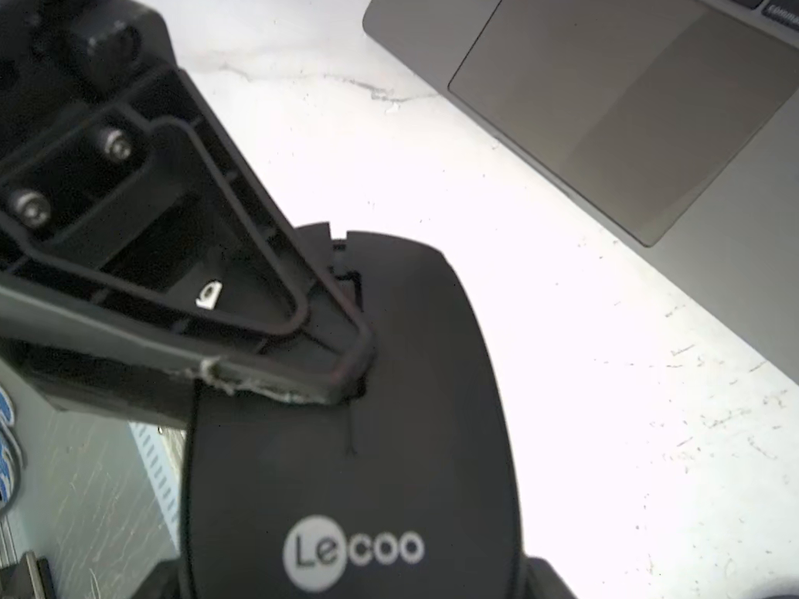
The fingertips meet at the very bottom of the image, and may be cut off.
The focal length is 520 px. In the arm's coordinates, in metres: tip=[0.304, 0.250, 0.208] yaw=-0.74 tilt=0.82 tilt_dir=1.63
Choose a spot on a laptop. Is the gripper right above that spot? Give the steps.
Laptop: pixel (774, 42)
Spot straight below the gripper: (348, 590)
Offset right in the image ≈ 0.072 m
Offset up in the image ≈ 0.151 m
Image right, in the arm's axes = (cos(yaw), sin(yaw)) = (cos(-0.74), sin(-0.74)) = (0.738, -0.674)
Image up, in the arm's axes = (-sin(yaw), cos(yaw)) = (0.674, 0.738)
Move = offset right × image right + offset up × image up = 0.072 × (0.738, -0.674) + 0.151 × (0.674, 0.738) = (0.155, 0.063) m
Target = tip + move = (0.304, 0.250) + (0.155, 0.063) = (0.459, 0.313) m
Distance to move = √(0.155² + 0.063²) = 0.167 m
Lined up (within 0.02 m)? 0.167 ≥ 0.02, so no
